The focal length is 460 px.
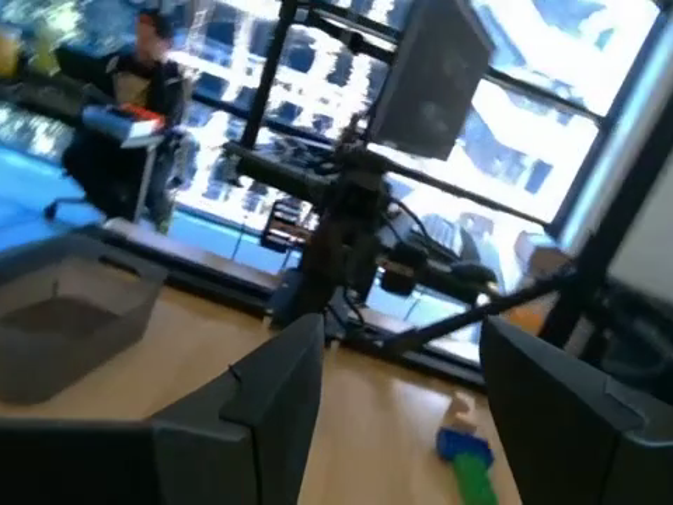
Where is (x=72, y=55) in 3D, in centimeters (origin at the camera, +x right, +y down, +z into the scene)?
(-118.5, -88.4, 208.1)

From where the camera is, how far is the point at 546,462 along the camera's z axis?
0.073 m

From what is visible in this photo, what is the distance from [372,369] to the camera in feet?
2.276

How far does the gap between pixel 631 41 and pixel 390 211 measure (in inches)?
144.20

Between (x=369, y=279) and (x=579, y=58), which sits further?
(x=579, y=58)

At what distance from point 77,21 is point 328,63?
1.780 metres

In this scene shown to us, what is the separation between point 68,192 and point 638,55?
421.9 centimetres

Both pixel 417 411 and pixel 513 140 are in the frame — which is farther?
pixel 513 140

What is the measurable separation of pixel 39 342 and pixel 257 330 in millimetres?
322

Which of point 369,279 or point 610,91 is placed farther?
point 610,91

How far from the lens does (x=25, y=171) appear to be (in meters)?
3.374

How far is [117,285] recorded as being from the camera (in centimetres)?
59.1

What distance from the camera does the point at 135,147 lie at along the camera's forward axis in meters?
2.224

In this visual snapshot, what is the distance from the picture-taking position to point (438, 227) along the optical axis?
52.84 inches

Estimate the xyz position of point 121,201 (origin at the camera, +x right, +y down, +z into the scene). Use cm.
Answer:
(-109.2, -26.0, 235.1)

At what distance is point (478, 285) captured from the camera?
1078mm

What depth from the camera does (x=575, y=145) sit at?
3.425m
